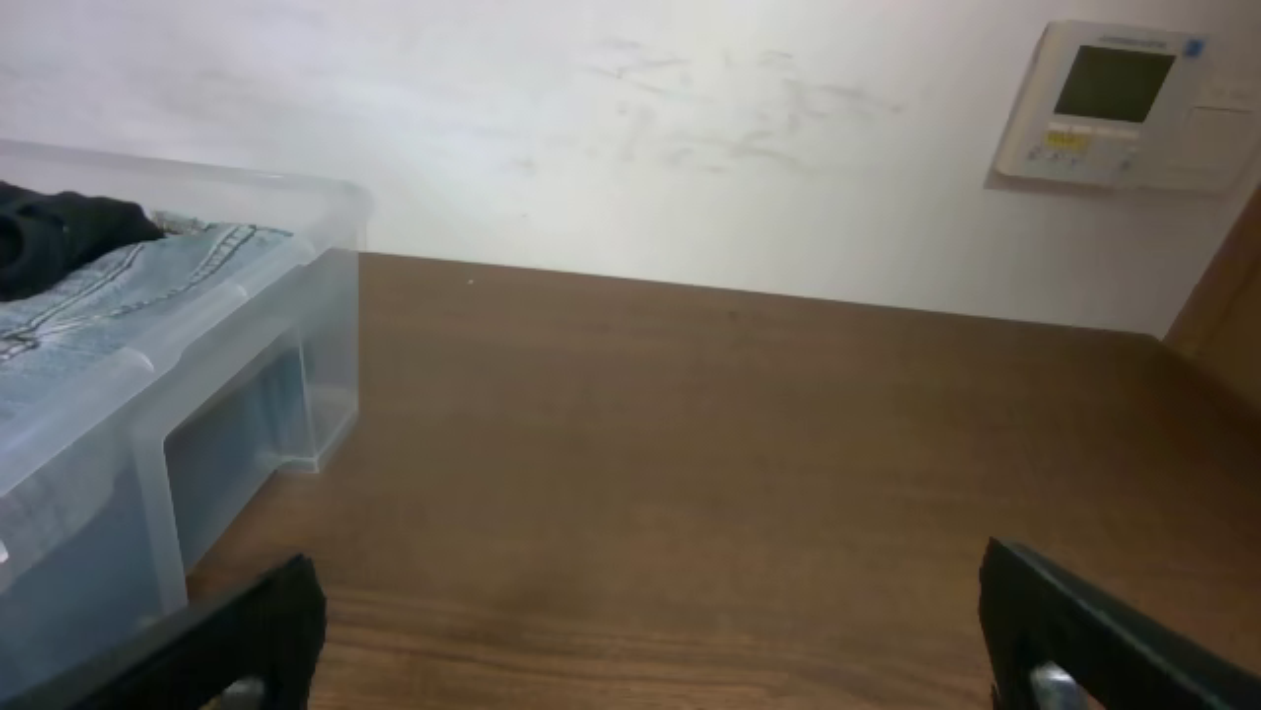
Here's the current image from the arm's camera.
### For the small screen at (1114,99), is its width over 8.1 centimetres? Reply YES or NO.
NO

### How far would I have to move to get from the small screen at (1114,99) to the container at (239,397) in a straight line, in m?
about 0.671 metres

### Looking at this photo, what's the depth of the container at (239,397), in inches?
about 10.8 inches

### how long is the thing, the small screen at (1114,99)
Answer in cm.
about 8.0 centimetres

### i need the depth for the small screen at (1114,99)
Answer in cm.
about 53.0 centimetres

